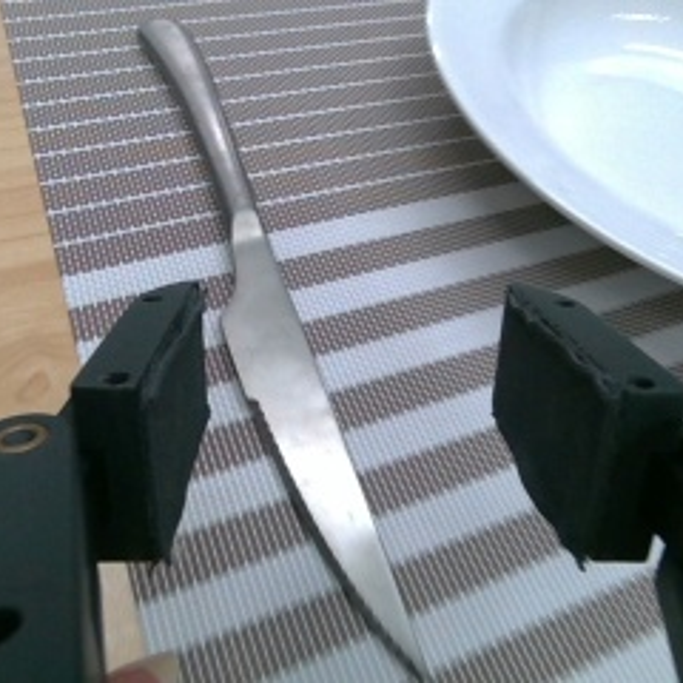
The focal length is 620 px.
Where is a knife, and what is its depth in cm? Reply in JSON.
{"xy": [260, 320], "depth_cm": 16.8}
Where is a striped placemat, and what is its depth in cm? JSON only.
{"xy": [408, 223], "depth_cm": 19.8}
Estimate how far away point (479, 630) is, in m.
0.135
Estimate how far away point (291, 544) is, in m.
0.141
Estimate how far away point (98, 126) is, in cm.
20.6
